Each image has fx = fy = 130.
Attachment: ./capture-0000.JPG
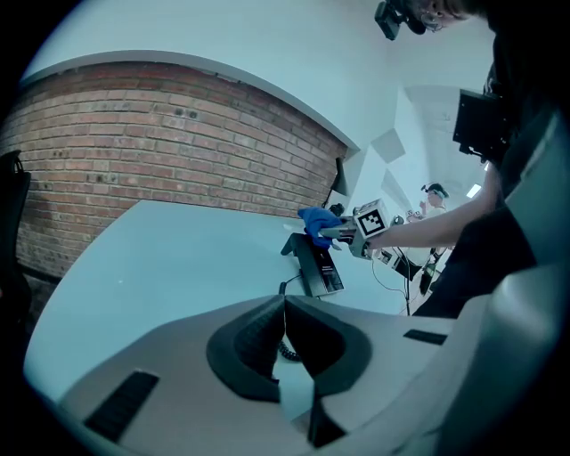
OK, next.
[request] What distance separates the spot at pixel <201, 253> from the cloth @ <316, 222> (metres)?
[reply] 0.330
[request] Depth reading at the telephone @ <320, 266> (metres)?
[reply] 0.364
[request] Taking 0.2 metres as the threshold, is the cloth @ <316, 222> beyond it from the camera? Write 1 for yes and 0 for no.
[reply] 1
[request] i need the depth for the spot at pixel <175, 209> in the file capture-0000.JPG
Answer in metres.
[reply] 0.510
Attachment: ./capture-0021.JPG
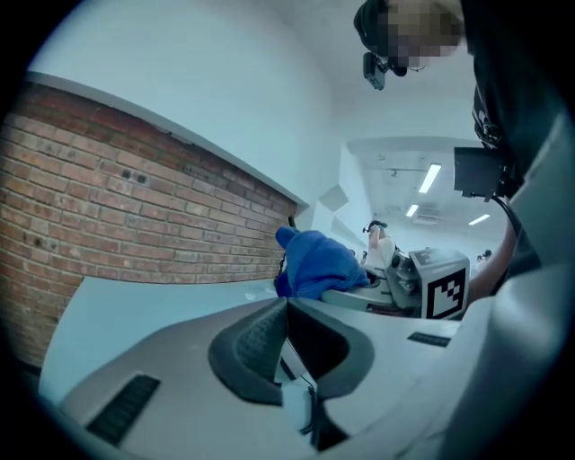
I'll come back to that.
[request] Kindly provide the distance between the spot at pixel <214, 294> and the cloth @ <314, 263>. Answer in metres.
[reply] 0.645
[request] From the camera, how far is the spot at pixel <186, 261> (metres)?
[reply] 0.567
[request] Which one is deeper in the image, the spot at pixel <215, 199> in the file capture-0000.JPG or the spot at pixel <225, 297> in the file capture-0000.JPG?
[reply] spot at pixel <215, 199> in the file capture-0000.JPG
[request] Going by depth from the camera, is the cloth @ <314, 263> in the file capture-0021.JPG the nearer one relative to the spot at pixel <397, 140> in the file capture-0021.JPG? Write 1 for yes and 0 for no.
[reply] 1
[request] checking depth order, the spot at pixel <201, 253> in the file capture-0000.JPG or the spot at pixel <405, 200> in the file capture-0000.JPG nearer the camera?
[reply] spot at pixel <201, 253> in the file capture-0000.JPG
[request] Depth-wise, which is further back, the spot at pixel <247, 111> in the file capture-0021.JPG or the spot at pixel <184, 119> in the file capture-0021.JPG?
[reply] spot at pixel <247, 111> in the file capture-0021.JPG
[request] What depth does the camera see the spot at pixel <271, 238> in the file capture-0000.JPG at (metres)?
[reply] 0.557
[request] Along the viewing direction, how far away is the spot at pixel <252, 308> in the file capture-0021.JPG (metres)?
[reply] 0.085
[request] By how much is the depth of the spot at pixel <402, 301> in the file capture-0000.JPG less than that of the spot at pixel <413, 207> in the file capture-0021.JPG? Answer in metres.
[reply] 3.072
